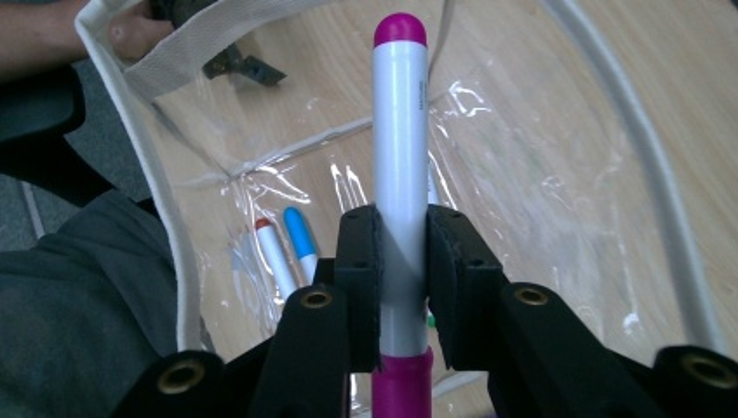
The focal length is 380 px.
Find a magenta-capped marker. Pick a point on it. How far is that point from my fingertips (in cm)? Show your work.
Where the fingertips would meet: pixel (398, 231), depth ~ 11.2 cm
Magenta-capped marker: pixel (401, 26), depth ~ 10.5 cm
Ahead = object depth - fingertip depth = 10.5 - 11.2 = -0.7 cm
Right of the fingertips ~ 0.0 cm
Down from the fingertips ~ -5.7 cm
Distance = sqrt(ahead**2 + right**2 + down**2) = sqrt((-0.7)**2 + 0.0**2 + (-5.7)**2) = 5.7 cm
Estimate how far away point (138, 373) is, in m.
0.305
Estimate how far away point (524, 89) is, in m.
0.369
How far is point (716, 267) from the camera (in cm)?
32.7
